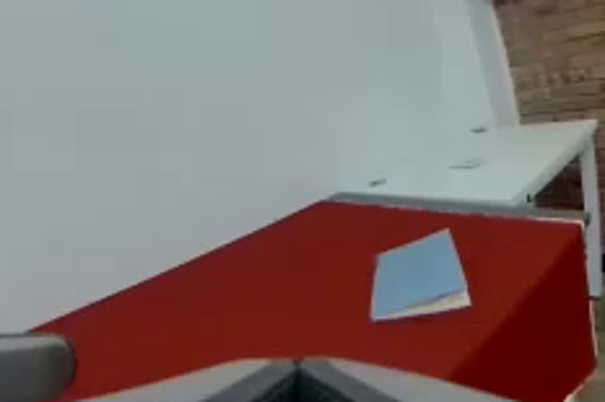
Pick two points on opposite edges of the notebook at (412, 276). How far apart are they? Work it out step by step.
Real size ≈ 14.7 cm
Endpoints: (374, 284), (461, 268)
Size in the image = √((461 − 374)² + (284 − 268)²) = 88 px
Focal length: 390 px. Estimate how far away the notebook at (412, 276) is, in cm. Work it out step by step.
Distance from the camera = focal length × real size ÷ size in the image = 390 × 14.7 ÷ 88 = 65.1 cm
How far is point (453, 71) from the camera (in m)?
1.694
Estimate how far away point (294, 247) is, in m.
0.958
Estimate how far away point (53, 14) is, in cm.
87.6
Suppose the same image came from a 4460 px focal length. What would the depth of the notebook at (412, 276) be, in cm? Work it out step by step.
Distance from the camera = focal length × real size ÷ size in the image = 4460 × 14.7 ÷ 88 = 745.0 cm
